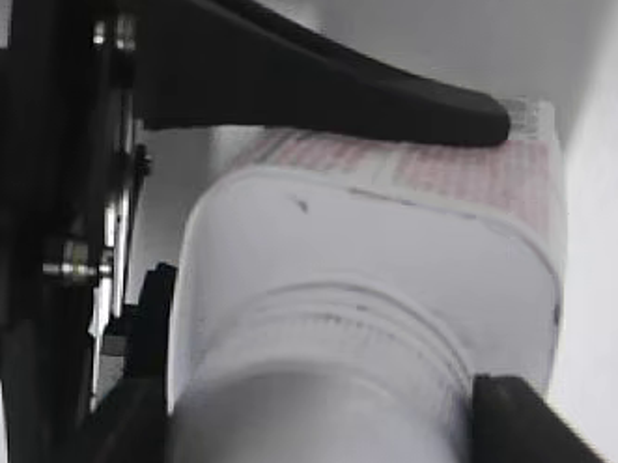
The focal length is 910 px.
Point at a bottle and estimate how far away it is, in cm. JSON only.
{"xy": [361, 275], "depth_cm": 12.7}
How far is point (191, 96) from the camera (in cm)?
16.0
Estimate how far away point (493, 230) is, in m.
0.129
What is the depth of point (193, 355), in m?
0.136
